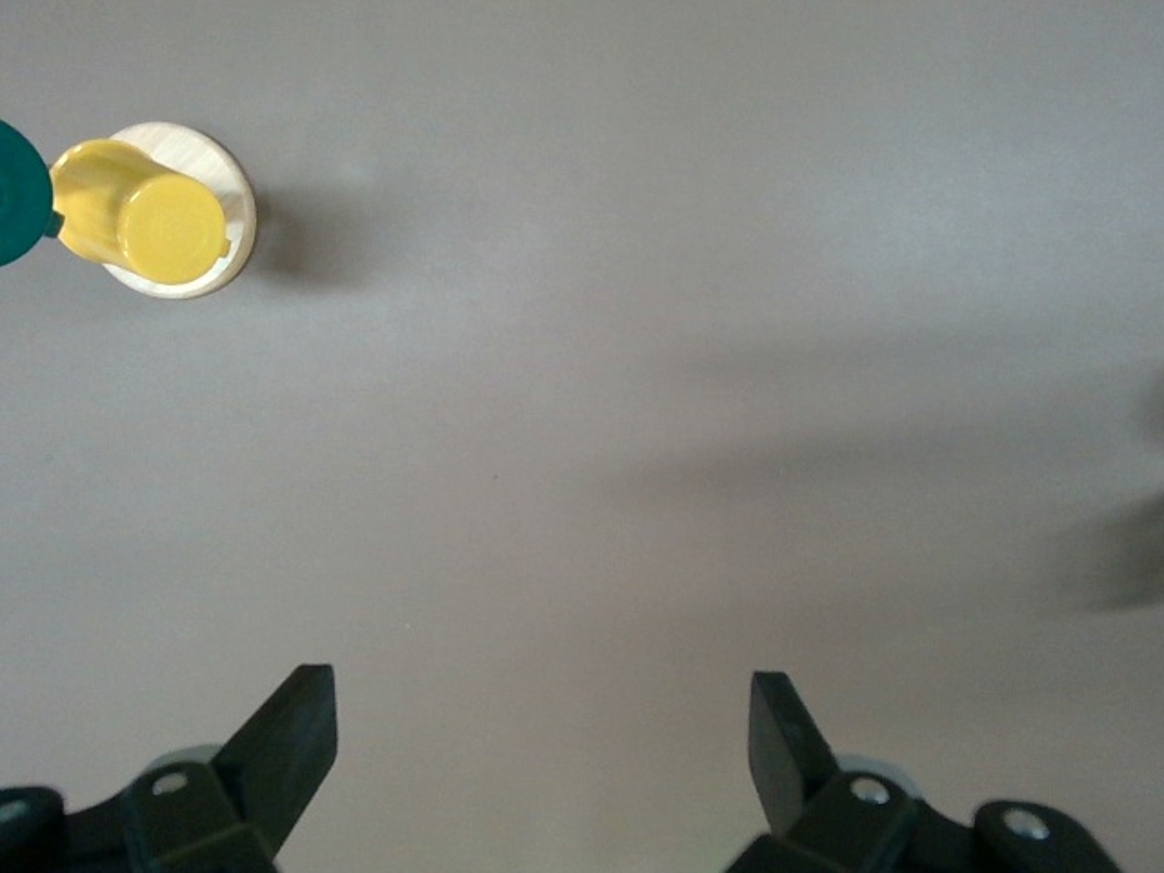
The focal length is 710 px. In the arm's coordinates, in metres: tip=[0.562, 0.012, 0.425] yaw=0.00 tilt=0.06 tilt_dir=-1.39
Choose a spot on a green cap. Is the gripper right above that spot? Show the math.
Green cap: at (30, 219)
Going straight down, the gripper lands at: (570, 445)
Gap right in the picture ~ -0.228 m
Gap up in the picture ~ 0.143 m
Picture right, in the arm's axes = (cos(yaw), sin(yaw)) = (cos(0.00), sin(0.00)) = (1.000, 0.000)
Picture up, in the arm's axes = (-sin(yaw), cos(yaw)) = (0.000, 1.000)
Move = gap right * picture right + gap up * picture up = -0.228 * (1.000, 0.000) + 0.143 * (0.000, 1.000) = (-0.228, 0.143) m
Target = tip + move = (0.562, 0.012) + (-0.228, 0.143) = (0.334, 0.155) m
Distance to move = sqrt((-0.228)**2 + 0.143**2) = 0.269 m
Lined up (within 0.02 m)? 0.269 >= 0.02, so no
